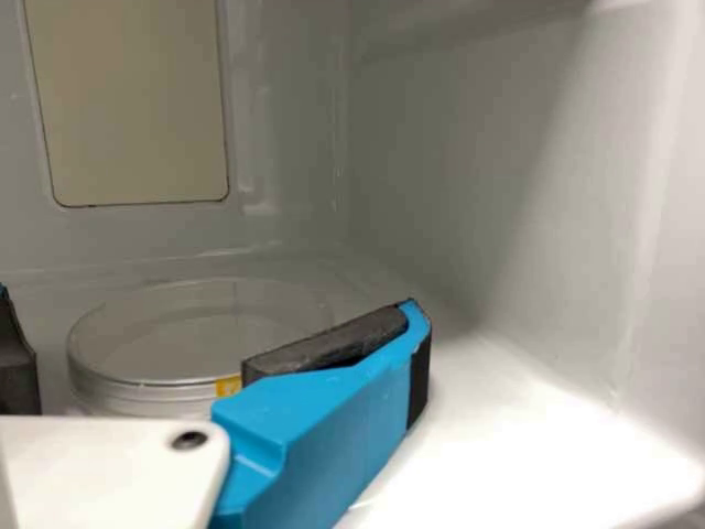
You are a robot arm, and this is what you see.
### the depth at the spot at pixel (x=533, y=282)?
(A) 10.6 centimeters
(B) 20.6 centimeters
(B)

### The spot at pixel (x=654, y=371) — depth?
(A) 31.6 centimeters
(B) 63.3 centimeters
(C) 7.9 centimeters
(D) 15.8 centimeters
(D)

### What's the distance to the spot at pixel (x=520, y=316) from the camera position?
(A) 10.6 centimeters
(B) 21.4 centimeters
(B)

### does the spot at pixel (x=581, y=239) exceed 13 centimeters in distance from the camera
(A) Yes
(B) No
(A)

